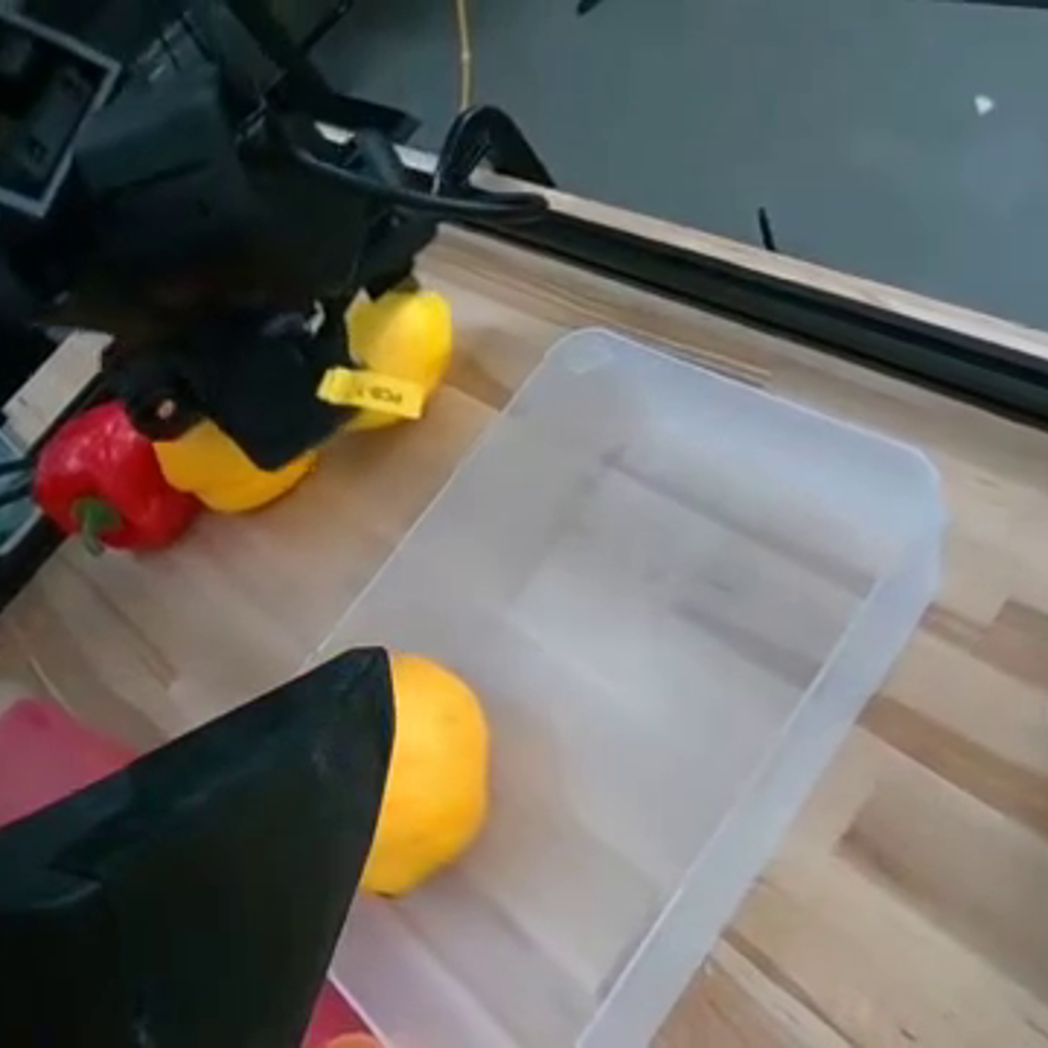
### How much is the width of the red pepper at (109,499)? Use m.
I'd say 0.083 metres.

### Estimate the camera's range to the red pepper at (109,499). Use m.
Maybe 0.515 metres.

